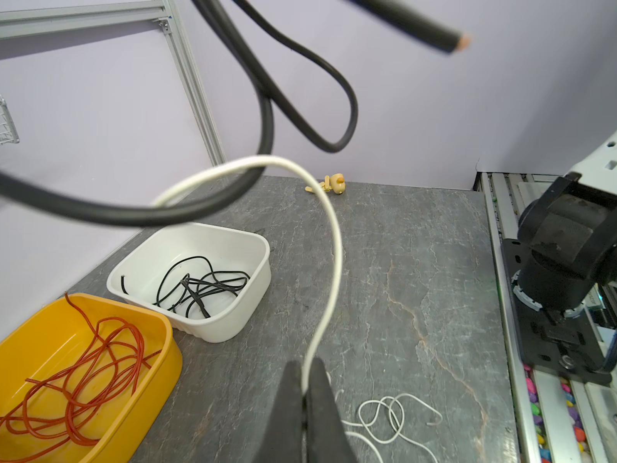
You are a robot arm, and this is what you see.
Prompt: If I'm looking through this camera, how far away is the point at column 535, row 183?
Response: approximately 53.5 cm

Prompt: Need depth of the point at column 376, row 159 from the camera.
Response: approximately 65.0 cm

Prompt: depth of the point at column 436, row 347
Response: approximately 32.1 cm

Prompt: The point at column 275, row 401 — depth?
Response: approximately 7.3 cm

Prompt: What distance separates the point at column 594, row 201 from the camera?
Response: approximately 25.8 cm

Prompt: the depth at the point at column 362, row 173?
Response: approximately 68.3 cm

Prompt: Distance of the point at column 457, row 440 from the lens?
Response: approximately 25.4 cm

